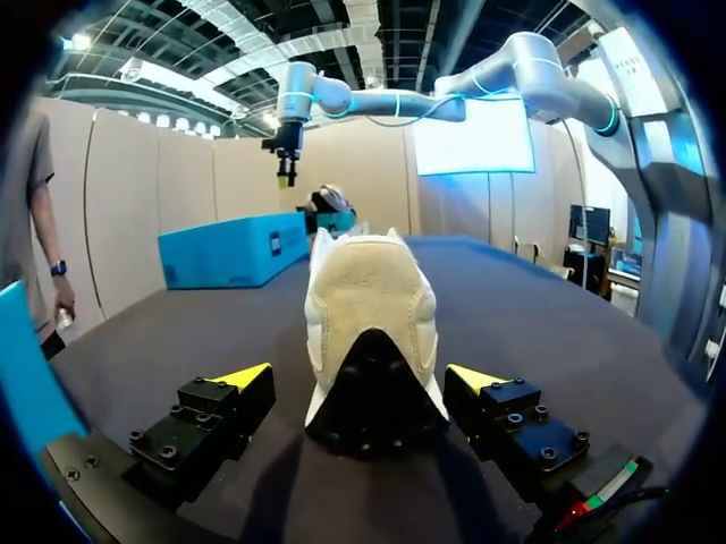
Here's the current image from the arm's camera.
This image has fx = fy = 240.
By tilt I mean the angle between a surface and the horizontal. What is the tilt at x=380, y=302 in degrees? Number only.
68
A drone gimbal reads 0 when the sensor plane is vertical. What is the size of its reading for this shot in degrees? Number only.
15
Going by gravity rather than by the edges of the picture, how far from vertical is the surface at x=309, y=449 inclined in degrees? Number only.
90
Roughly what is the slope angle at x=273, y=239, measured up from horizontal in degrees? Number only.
90
